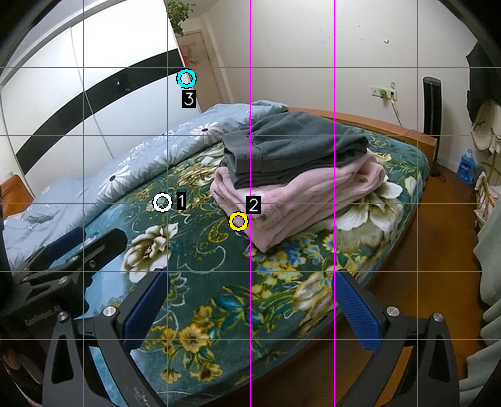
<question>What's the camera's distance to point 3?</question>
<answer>1534 mm.</answer>
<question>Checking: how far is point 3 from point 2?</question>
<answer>1990 mm.</answer>
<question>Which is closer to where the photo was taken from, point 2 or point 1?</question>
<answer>Point 2.</answer>
